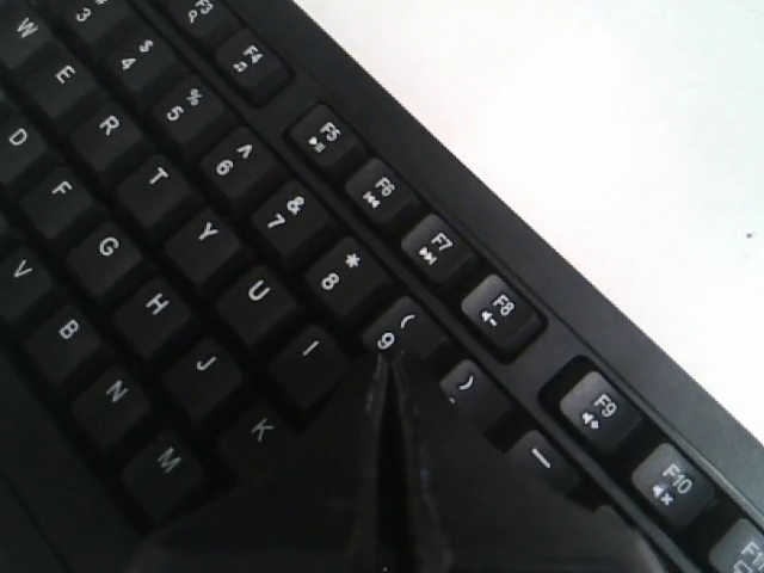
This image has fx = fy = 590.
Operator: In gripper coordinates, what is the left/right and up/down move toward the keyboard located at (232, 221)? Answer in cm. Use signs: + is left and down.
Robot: (3.6, -3.4)
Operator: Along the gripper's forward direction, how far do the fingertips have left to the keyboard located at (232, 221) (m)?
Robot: 0.033
